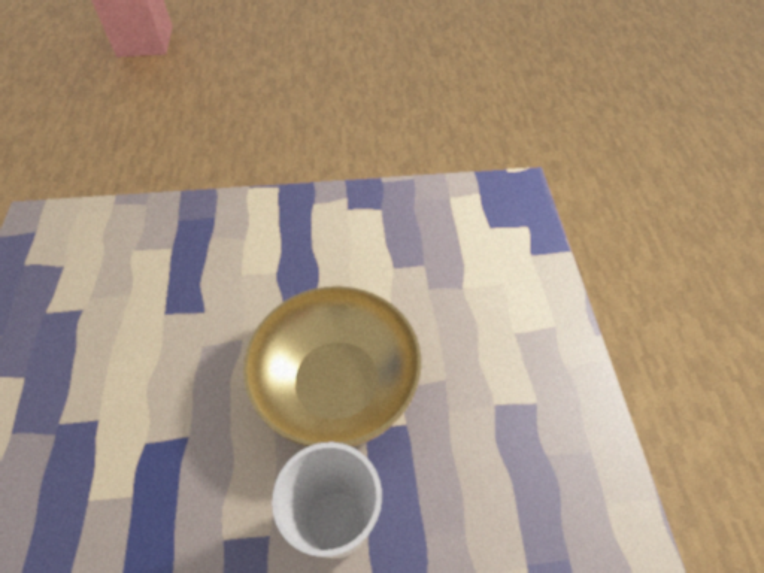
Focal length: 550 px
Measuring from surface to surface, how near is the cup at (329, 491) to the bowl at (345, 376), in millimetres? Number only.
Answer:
15
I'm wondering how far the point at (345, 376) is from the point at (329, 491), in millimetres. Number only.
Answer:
95
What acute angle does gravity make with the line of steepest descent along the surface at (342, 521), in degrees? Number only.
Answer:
90
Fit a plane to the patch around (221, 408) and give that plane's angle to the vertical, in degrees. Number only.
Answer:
90
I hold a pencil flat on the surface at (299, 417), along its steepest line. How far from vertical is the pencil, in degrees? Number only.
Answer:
59
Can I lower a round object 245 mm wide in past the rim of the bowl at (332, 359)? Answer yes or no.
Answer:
no
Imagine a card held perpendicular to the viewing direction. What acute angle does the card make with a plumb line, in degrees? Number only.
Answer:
56
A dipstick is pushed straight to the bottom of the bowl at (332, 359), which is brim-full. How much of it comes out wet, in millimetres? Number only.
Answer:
37
